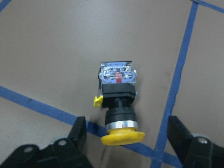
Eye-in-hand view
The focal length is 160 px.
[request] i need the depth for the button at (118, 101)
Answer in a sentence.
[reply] In camera coordinates, the button at (118, 101) has a depth of 0.148 meters.
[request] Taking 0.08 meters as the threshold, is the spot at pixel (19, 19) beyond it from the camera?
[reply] Yes
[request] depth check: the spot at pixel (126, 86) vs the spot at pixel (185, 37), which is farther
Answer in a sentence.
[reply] In this photo, of the spot at pixel (126, 86) and the spot at pixel (185, 37), the more distant one is the spot at pixel (185, 37).
